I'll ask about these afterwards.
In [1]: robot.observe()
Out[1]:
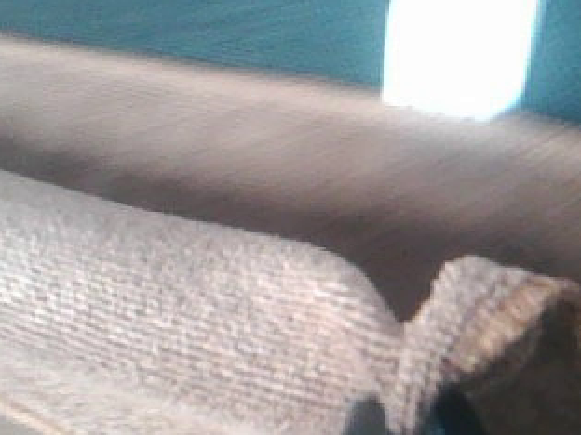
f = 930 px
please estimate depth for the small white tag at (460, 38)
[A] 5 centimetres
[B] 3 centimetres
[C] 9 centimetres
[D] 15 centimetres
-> [D] 15 centimetres
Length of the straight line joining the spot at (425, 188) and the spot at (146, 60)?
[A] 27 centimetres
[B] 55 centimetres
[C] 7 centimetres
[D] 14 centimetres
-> [C] 7 centimetres
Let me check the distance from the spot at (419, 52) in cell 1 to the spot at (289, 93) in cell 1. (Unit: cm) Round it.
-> 3 centimetres
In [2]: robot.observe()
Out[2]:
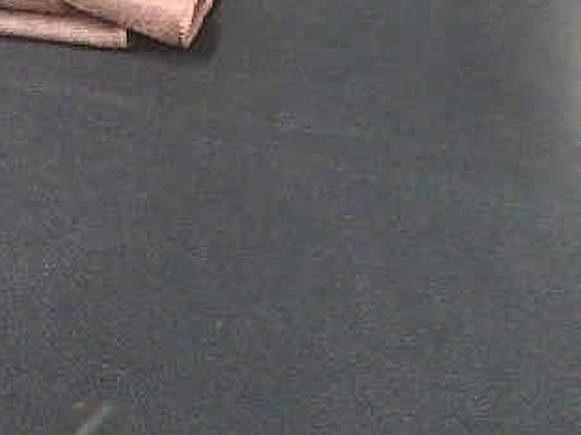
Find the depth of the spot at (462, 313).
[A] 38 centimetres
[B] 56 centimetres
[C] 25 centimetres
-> [A] 38 centimetres
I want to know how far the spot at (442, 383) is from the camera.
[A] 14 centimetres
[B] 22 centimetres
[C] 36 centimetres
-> [C] 36 centimetres
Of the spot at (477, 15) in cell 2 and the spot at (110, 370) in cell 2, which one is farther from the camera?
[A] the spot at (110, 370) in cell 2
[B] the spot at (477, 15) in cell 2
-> [B] the spot at (477, 15) in cell 2
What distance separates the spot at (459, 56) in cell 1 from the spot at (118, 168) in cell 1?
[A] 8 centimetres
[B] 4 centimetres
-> [A] 8 centimetres
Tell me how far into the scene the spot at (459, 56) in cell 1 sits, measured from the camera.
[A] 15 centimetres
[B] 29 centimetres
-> [A] 15 centimetres
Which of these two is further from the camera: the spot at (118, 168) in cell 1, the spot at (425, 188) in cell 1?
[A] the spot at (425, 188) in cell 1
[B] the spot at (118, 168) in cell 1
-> [B] the spot at (118, 168) in cell 1
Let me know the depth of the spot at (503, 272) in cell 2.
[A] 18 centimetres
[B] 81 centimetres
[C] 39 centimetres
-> [C] 39 centimetres
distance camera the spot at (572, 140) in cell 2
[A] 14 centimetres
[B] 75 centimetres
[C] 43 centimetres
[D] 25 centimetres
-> [C] 43 centimetres
